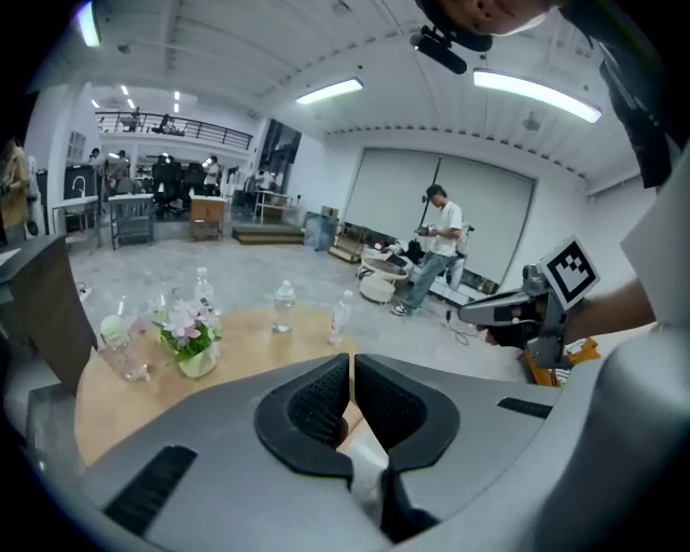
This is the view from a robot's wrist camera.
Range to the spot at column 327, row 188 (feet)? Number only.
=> 12
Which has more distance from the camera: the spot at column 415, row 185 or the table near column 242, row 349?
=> spot at column 415, row 185
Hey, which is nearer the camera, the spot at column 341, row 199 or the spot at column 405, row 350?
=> spot at column 405, row 350
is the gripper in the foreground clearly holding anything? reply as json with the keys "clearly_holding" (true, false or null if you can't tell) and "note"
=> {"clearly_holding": null, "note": "the black jaw tips look closed together, but something pale is partly visible beneath them and it's unclear if it's being held"}
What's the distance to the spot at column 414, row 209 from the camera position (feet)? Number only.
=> 9
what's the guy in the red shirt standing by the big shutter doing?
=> his shirt is white, not red; he's looking down at something in his hands
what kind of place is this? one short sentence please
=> it's a big, bright indoor workspace with white walls and an upper level with a railing.
